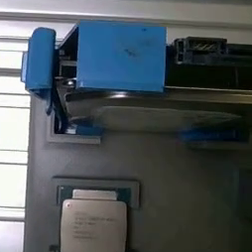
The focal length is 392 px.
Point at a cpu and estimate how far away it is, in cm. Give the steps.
Position in the image: (94, 224)
Endpoints: (59, 228), (127, 228)
Span in pixels = 127 − 59 = 68 px
Real span ≈ 4.2 cm
Depth = focal length × real span ÷ span in pixels = 392 × 4.2 ÷ 68 = 24.2 cm
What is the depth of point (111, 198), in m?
0.246
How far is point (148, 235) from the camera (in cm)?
25.3
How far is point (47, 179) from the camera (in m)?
0.254
